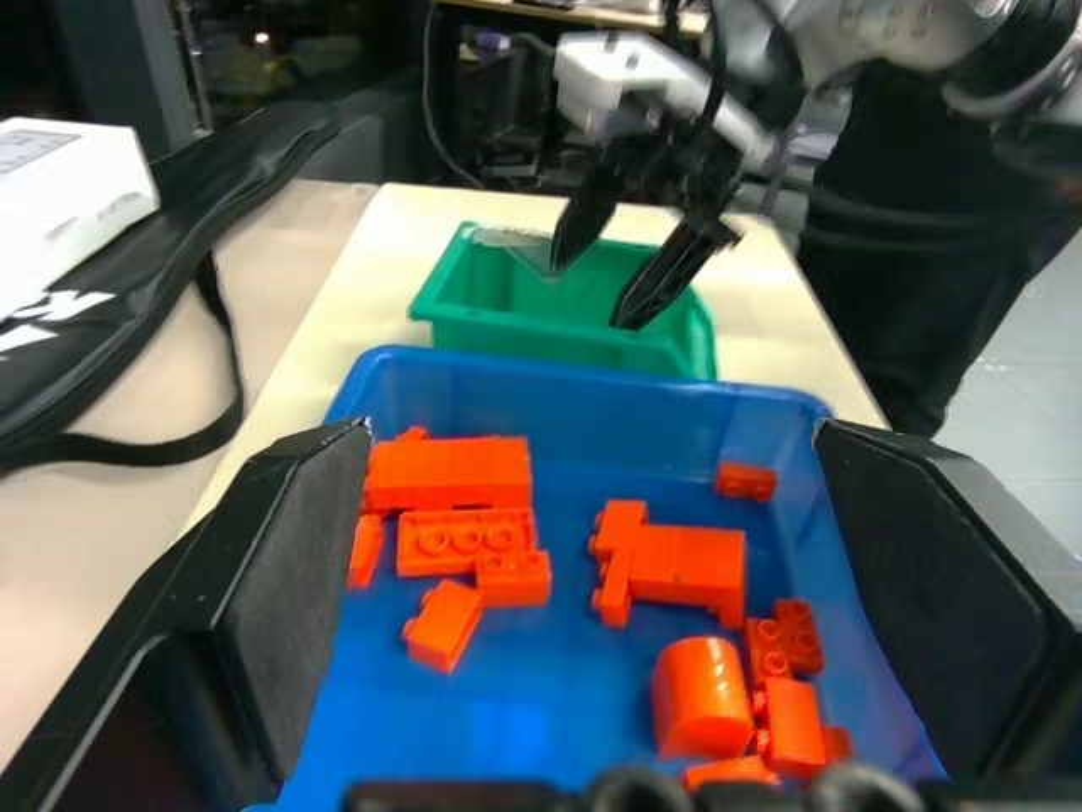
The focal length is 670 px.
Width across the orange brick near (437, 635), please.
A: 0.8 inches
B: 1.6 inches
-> A
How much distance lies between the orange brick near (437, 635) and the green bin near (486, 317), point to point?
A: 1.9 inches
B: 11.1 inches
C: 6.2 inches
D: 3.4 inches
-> C
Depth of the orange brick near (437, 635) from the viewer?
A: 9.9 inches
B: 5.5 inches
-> A
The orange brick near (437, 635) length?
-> 1.3 inches
